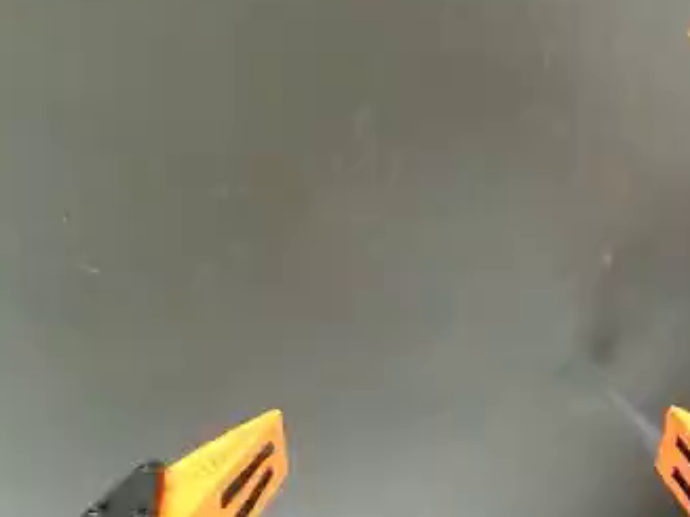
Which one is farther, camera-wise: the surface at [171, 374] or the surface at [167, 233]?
The surface at [171, 374].
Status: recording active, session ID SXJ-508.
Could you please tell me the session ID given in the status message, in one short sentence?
The session ID is SXJ-508.
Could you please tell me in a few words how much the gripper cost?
Can't tell from the photo.
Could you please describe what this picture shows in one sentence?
Two orange gripper fingers with dark slots reach in from the bottom of the view, in front of a plain, blurry grey surface with a few faint marks.
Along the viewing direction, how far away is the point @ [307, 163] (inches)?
6.1 inches.
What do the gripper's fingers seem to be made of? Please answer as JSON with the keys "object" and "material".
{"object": "gripper fingers", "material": "plastic"}
